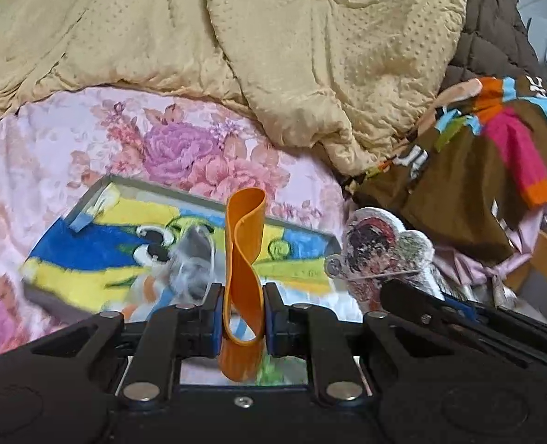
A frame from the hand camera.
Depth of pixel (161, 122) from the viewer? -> That's 21.4 in.
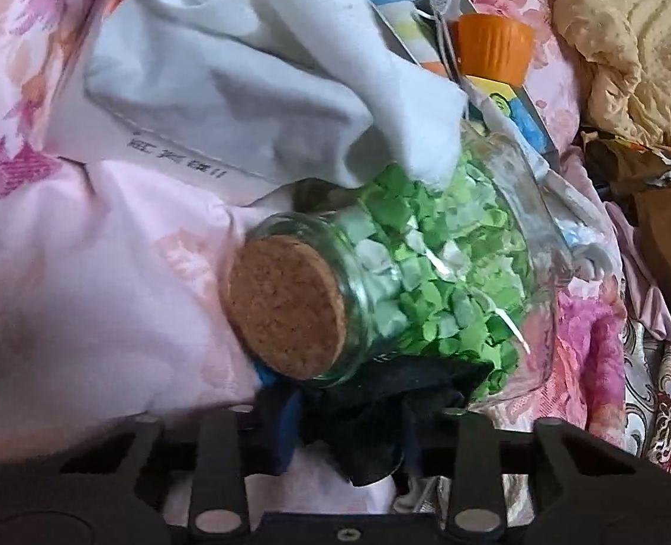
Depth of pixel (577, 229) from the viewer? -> That's 10.3 in.
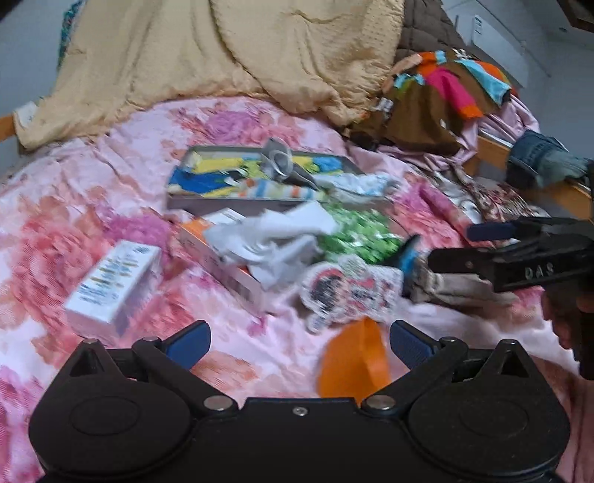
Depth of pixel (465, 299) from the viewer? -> That's 10.4 in.
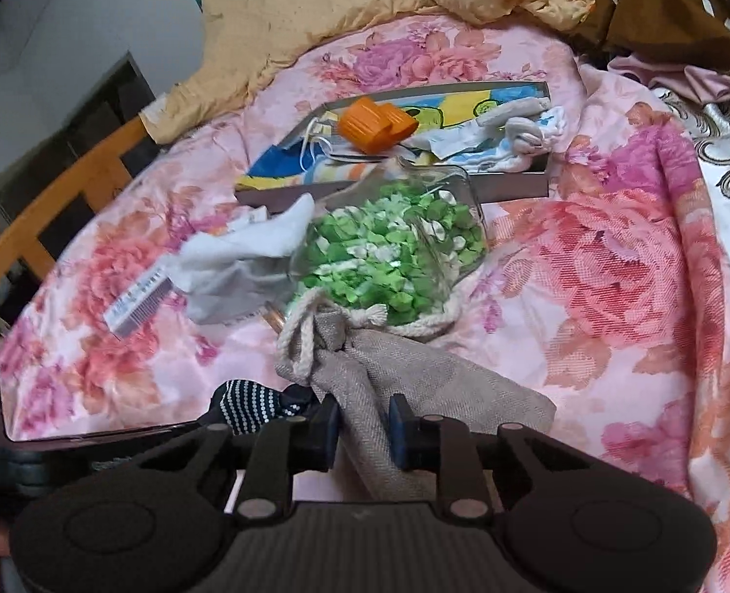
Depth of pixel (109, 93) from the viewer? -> That's 51.5 in.
